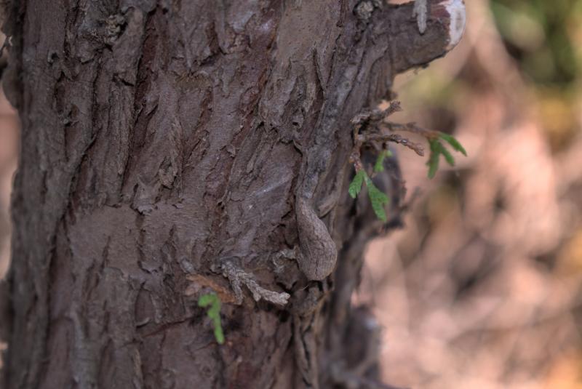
(1) Range to the spot at (146,137)? Tell me briefly.
Solution: Around 11.4in.
(2) So how far away from us is the green cedar sprig at pixel (372,193) in this picture? Tell me briefly.
Solution: 12.0in, roughly.
(3) camera to the scaly evergreen leaf at pixel (213,313) distance pls
Tell me briefly.
Solution: 11.6in from the camera.
(4) distance from the spot at (276,113) to the green cedar sprig at pixel (372,193)? Answer in a sentence.
Solution: The distance is about 1.9in.
(5) Estimate the distance that separates the scaly evergreen leaf at pixel (213,313) and the spot at (206,55). Tell me briefly.
Solution: Best guess: 3.6in.
(6) Please report the distance between the lens and the spot at (276,113). Tell me briefly.
Solution: Somewhere near 11.4in.
(7) How far from the camera would you say the spot at (299,143) is? Answer in a sentence.
Solution: It's roughly 11.6in from the lens.
(8) How far is the spot at (206,55) from where the picture was taken? Tell me briefly.
Solution: Around 11.0in.
